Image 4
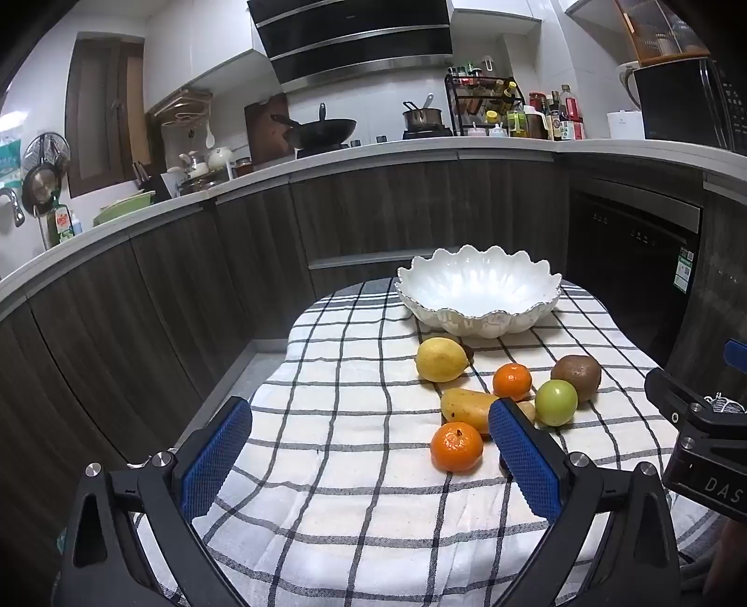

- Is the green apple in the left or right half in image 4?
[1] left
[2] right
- 2
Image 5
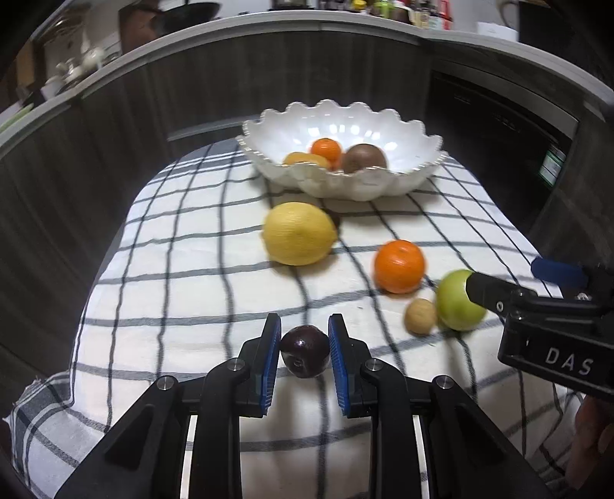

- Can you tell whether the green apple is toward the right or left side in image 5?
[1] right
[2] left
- 1
